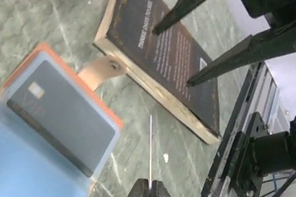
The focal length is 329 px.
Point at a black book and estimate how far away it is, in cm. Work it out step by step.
Pixel: (163, 52)
Edges: (109, 0), (219, 131)
Size in pixels = √((219 − 109)² + (131 − 0)²) = 171 px
True size ≈ 21.3 cm
Distance from the camera = focal length × true size / size in pixels = 329 × 21.3 / 171 = 41.0 cm
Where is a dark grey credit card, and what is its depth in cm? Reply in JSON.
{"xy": [63, 114], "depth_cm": 25.7}
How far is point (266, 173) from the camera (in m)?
0.53
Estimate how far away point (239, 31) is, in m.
0.67
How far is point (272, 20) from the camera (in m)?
0.25
